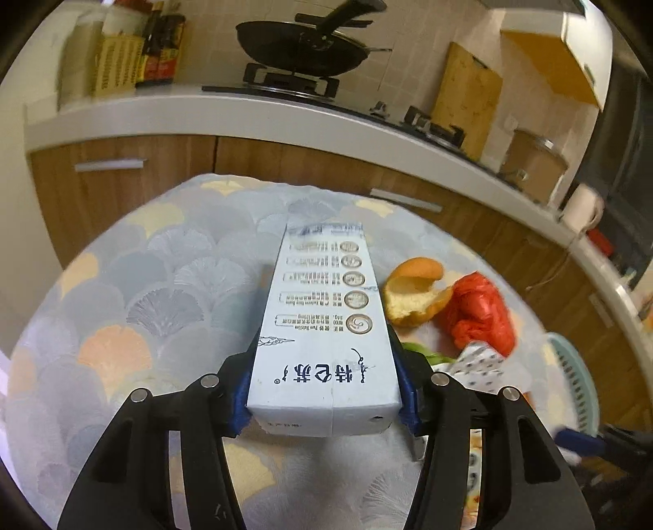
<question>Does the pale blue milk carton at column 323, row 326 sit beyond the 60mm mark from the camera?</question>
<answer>yes</answer>
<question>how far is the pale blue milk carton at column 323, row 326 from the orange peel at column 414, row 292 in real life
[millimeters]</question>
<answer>122</answer>
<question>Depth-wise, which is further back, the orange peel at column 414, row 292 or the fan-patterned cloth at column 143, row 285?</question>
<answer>orange peel</answer>
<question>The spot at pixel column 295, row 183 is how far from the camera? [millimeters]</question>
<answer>332</answer>
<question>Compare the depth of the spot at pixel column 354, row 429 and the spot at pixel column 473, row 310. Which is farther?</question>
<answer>spot at pixel column 473, row 310</answer>
